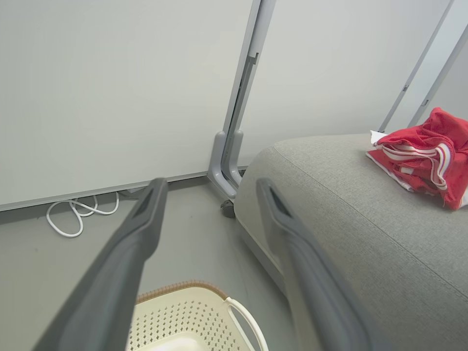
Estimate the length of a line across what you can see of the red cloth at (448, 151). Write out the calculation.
Real size ≈ 13.3 cm
Edges: (428, 193), (464, 120)
Size in pixels = √((464 - 428)² + (193 - 120)²) = 81 px
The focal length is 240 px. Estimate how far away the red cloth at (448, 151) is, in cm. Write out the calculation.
Depth = focal length × real size / size in pixels = 240 × 13.3 / 81 = 39.4 cm
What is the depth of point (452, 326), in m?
0.276
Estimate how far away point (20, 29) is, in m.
0.419
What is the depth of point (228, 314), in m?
0.401
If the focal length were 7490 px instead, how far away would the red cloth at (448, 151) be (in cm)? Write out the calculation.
Depth = focal length × real size / size in pixels = 7490 × 13.3 / 81 = 1229.8 cm
